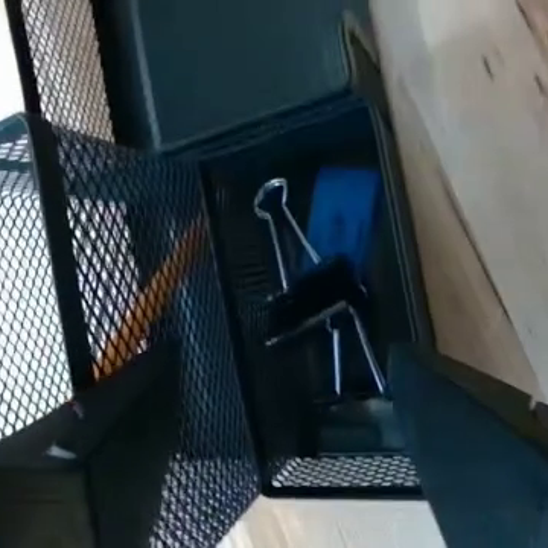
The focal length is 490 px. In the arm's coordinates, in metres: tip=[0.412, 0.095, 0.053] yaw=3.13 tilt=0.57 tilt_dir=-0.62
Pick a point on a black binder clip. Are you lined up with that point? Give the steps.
Black binder clip: pixel (311, 297)
Where the gripper would land: (364, 330)
Offset right in the image: about -0.017 m
Offset up in the image: about 0.011 m
Image right, in the arm's axes = (cos(yaw), sin(yaw)) = (cos(3.13), sin(3.13)) = (-1.000, 0.012)
Image up, in the arm's axes = (-sin(yaw), cos(yaw)) = (-0.012, -1.000)
Move = offset right * image right + offset up * image up = -0.017 * (-1.000, 0.012) + 0.011 * (-0.012, -1.000) = (0.017, -0.011) m
Goal = tip + move = (0.412, 0.095) + (0.017, -0.011) = (0.429, 0.084) m
Distance to move = sqrt(0.017^2 + (-0.011)^2) = 0.02025 m
Lined up (within 0.02 m)? 0.02025 >= 0.02, so no
